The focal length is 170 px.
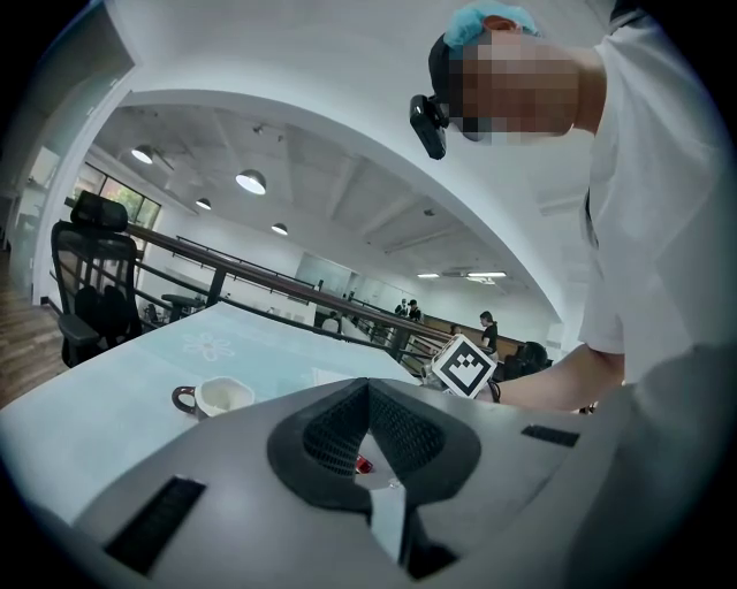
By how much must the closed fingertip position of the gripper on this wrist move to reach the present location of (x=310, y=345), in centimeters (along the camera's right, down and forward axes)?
(-27.3, 18.6, 65.1)

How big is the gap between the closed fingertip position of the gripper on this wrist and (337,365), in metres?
0.625

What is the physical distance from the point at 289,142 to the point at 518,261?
14.865 ft

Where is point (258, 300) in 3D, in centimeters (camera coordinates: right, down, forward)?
(-371.9, 23.6, 534.5)

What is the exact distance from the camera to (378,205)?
13.604 feet

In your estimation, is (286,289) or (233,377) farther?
(286,289)

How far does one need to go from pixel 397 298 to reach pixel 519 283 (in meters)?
3.896

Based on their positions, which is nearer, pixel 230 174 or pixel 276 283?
pixel 276 283

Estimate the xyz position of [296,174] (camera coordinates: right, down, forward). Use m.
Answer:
(-1.840, -3.096, 3.779)

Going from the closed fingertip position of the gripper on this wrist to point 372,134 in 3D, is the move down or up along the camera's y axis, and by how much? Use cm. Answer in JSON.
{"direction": "up", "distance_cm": 124.5}

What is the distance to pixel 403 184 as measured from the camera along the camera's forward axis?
10.131 ft

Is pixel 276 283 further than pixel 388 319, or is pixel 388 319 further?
pixel 388 319

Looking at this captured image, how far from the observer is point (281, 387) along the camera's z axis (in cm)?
38.8

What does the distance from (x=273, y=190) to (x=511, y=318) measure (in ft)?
26.479

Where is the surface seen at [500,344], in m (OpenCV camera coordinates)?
(3.840, 1.474, 4.228)

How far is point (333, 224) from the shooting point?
5.834 meters

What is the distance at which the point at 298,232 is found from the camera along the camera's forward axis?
559.1cm

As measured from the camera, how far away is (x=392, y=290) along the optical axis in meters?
5.988

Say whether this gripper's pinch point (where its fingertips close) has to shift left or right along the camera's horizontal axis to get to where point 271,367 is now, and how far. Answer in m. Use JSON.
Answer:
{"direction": "left", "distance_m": 0.294}

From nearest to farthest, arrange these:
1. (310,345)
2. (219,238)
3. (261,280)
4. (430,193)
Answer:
(310,345) < (261,280) < (430,193) < (219,238)

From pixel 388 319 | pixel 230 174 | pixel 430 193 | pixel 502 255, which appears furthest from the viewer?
pixel 230 174

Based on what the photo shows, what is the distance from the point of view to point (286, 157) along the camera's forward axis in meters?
3.168

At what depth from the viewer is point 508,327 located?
4.086 m

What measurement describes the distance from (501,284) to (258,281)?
5.815m

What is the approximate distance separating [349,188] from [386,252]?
2.681 meters

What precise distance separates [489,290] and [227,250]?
29.023ft

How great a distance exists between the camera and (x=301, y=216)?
17.911ft
